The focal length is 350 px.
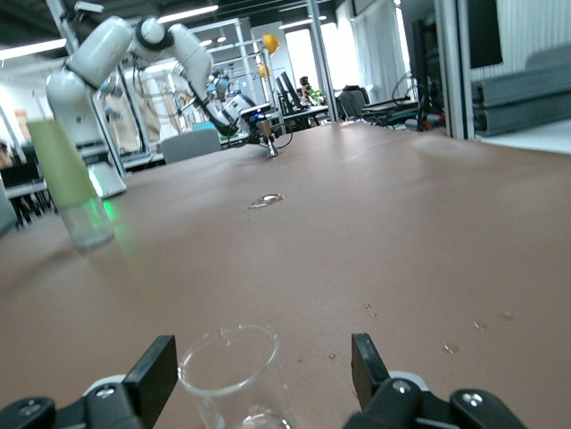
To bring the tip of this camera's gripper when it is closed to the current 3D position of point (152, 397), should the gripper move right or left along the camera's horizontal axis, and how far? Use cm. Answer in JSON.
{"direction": "left", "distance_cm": 3.8}

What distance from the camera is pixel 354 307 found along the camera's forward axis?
0.281 meters

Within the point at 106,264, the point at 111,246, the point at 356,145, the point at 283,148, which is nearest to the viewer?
the point at 106,264

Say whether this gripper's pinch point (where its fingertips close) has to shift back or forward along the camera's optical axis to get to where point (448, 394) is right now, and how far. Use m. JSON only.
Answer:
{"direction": "forward", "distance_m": 0.024}

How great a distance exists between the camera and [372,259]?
34.9 centimetres

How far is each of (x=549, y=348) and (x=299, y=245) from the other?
10.56 inches

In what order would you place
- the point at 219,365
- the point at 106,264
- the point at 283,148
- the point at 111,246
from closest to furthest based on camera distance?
the point at 219,365 → the point at 106,264 → the point at 111,246 → the point at 283,148

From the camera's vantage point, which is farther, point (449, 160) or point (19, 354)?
point (449, 160)

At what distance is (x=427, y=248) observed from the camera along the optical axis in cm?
34.4

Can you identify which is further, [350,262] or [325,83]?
[325,83]

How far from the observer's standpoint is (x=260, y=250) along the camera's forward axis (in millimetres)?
439

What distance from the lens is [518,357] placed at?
0.198 metres

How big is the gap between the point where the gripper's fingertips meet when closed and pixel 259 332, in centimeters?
11.3

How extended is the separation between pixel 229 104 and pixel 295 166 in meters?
0.410

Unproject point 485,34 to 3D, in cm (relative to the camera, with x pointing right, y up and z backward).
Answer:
(55.7, 50.9, -96.1)

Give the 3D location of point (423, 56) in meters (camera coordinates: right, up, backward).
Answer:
(0.472, 0.553, -1.191)

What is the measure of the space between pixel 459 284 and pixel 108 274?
1.443 feet

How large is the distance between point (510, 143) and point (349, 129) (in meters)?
0.779

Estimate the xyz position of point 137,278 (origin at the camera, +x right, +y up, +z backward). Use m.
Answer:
(-0.194, -0.081, -0.446)

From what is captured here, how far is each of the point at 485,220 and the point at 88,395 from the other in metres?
0.386

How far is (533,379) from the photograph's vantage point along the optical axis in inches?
7.23

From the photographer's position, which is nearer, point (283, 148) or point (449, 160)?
point (449, 160)

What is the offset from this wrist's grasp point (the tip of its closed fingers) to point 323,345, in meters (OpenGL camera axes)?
(0.036, -0.033, -0.083)

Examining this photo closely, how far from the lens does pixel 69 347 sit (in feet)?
1.063

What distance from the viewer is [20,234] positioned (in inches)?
36.57

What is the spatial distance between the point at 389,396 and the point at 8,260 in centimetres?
83.5

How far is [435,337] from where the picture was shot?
0.753ft
